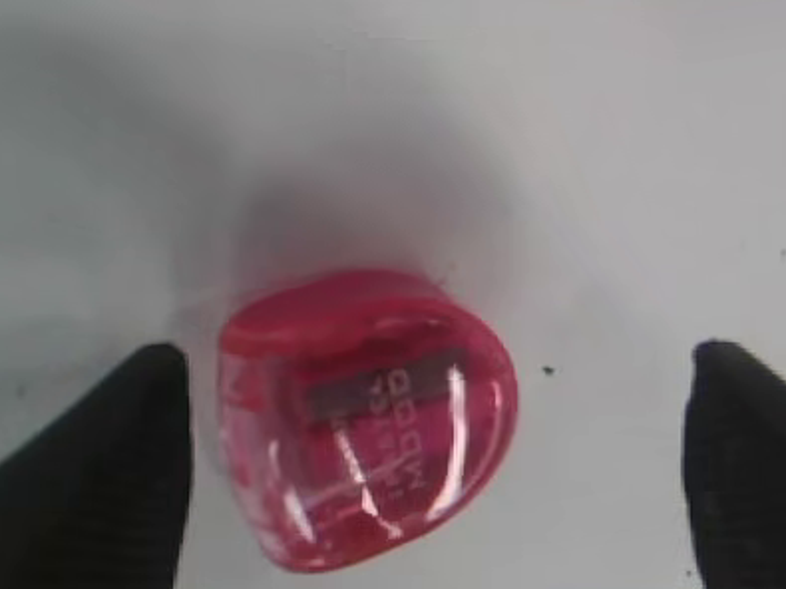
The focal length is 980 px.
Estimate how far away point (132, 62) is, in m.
0.13
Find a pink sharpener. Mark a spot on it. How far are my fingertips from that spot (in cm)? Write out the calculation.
Where the fingertips would meet: pixel (441, 414), depth ≈ 12.0 cm
Pink sharpener: pixel (367, 416), depth ≈ 13.2 cm
Ahead = object depth − fingertip depth = 13.2 − 12.0 = 1.2 cm
Right of the fingertips ≈ -1.0 cm
Down from the fingertips ≈ 0.3 cm
Straight-line distance = √(ahead² + right² + down²) = √(1.2² + (-1.0)² + 0.3²) = 1.6 cm
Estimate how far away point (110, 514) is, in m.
0.09
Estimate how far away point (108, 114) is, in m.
0.13
